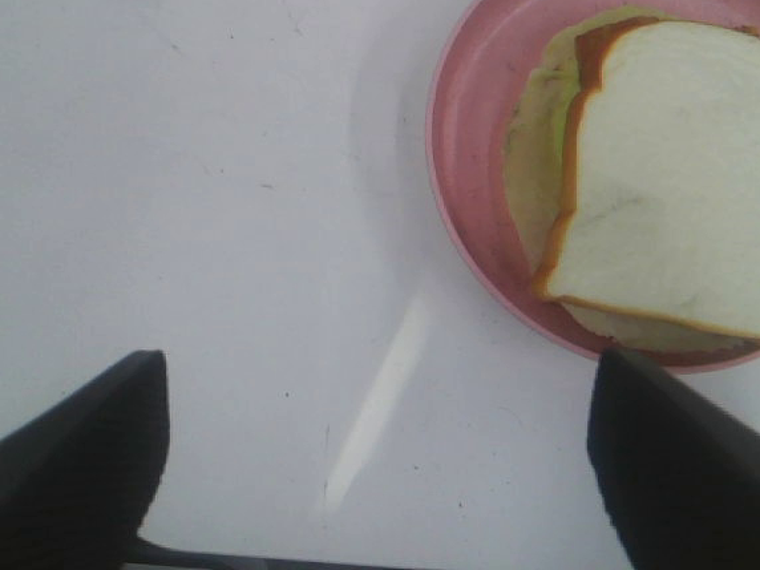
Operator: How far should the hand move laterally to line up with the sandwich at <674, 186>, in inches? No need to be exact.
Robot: Right by 5 inches
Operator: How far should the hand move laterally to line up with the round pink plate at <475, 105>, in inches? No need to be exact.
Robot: Right by 2 inches
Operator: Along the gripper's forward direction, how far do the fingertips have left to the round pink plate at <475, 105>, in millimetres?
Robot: 228 millimetres
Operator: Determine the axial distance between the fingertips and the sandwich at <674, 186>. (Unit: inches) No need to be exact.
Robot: 7 inches
